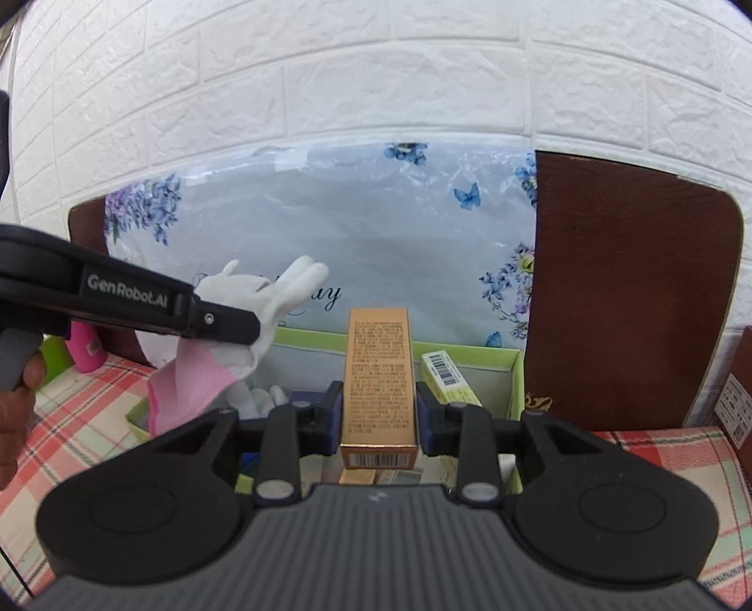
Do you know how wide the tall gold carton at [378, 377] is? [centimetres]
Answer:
I'd say 2.8 centimetres.
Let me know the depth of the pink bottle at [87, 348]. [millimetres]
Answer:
I'd estimate 419 millimetres.
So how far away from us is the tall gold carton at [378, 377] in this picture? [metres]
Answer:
0.138 metres from the camera.
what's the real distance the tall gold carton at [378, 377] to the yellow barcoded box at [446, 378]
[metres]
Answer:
roughly 0.119 metres
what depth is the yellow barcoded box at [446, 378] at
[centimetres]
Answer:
Roughly 24.4 centimetres.
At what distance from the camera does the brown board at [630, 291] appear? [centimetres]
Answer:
I'd say 22.5 centimetres.
